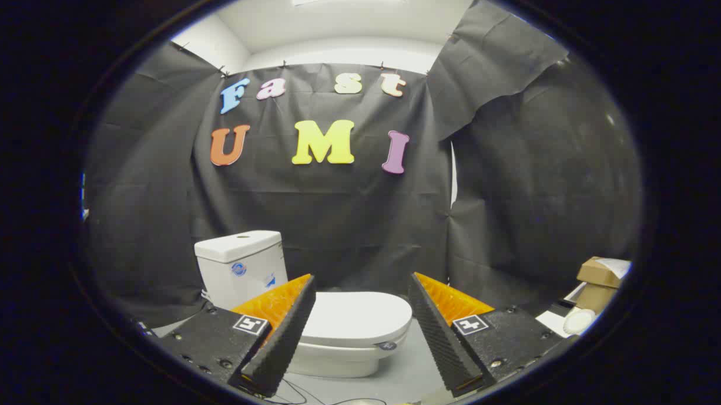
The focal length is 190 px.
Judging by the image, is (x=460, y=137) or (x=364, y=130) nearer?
(x=460, y=137)

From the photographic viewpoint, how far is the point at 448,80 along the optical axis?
778 mm

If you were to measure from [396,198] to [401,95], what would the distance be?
87.0 cm

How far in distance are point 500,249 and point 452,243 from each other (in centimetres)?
41.1

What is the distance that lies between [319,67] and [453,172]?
1376 mm

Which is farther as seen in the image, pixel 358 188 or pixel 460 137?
pixel 358 188

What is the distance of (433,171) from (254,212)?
3.991ft

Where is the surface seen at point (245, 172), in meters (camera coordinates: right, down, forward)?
(-0.767, -0.226, 1.076)

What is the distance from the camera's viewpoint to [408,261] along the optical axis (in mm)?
1202

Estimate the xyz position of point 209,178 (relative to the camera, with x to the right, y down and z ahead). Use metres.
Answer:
(-1.075, -0.200, 1.008)

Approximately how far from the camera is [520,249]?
51.3 cm

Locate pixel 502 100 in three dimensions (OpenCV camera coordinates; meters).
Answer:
(0.574, -0.482, 0.485)

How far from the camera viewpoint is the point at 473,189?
0.878m

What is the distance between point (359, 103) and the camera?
1.134m

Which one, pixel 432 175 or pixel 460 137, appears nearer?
pixel 460 137

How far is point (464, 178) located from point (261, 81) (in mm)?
1685

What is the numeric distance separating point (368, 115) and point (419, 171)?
1.788 feet

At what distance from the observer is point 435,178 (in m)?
1.143

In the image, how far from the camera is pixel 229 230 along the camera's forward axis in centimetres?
106.9

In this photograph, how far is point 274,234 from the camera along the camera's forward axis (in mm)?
662

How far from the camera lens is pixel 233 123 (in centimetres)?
102.2
